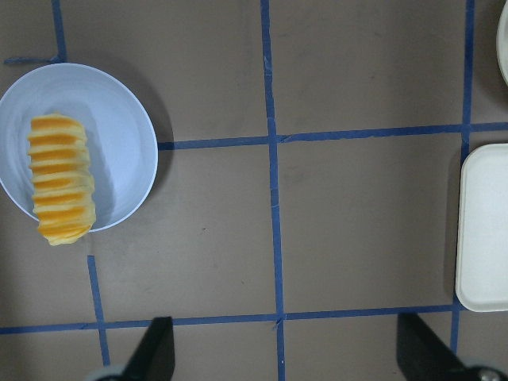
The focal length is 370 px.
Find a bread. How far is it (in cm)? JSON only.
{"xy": [62, 180], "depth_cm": 41.5}
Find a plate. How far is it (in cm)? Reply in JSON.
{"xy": [482, 245], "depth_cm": 48.0}
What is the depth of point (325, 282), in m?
0.492
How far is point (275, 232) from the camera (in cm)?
47.9
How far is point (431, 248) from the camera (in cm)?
48.3
